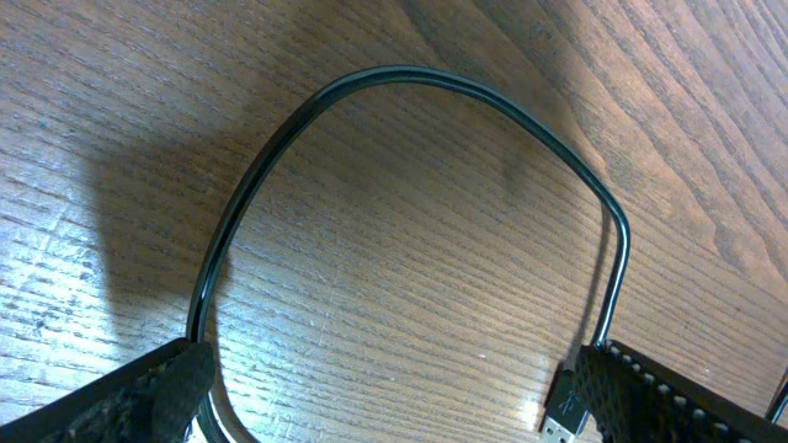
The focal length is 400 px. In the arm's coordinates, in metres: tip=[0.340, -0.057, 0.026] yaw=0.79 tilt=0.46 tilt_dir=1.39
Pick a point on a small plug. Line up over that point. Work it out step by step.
Small plug: at (564, 414)
Where the gripper would land: (351, 305)
Error right in the image: about 0.089 m
Error up in the image: about -0.058 m
Image right, in the arm's axes = (cos(yaw), sin(yaw)) = (cos(0.79), sin(0.79)) = (0.704, 0.710)
Image up, in the arm's axes = (-sin(yaw), cos(yaw)) = (-0.710, 0.704)
Move = error right * image right + error up * image up = 0.089 * (0.704, 0.710) + (-0.058) * (-0.710, 0.704) = (0.104, 0.022) m
New position = tip + move = (0.340, -0.057) + (0.104, 0.022) = (0.444, -0.035) m
Distance to move = sqrt(0.104^2 + 0.022^2) = 0.106 m
Lined up already (within 0.02 m)? 0.106 >= 0.02, so no
